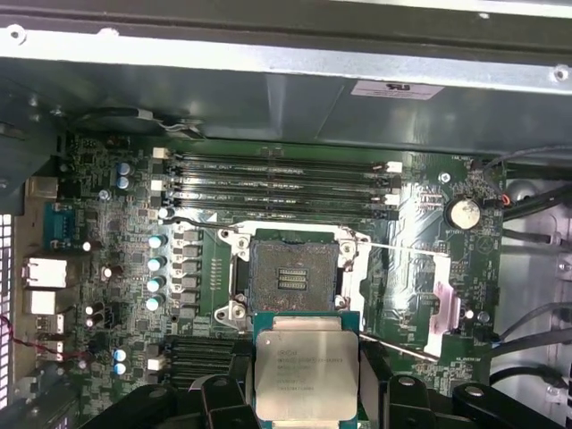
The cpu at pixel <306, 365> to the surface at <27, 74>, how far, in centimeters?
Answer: Roughly 15.8 centimeters.
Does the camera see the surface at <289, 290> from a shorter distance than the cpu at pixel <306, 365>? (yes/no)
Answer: no
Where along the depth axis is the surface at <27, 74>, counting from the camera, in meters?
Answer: The depth is 0.136 meters.
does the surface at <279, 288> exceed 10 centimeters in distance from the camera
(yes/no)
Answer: yes
